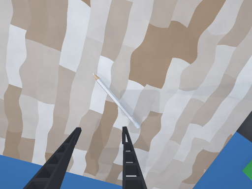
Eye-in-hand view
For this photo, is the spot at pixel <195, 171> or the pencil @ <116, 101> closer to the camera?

The spot at pixel <195, 171> and the pencil @ <116, 101> differ in depth, and the closer of them is the pencil @ <116, 101>.

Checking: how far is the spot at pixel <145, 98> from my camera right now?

In camera coordinates, the spot at pixel <145, 98> has a depth of 225 mm.

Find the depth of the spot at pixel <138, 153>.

The z-distance from the camera to the spot at pixel <138, 153> is 267 mm.

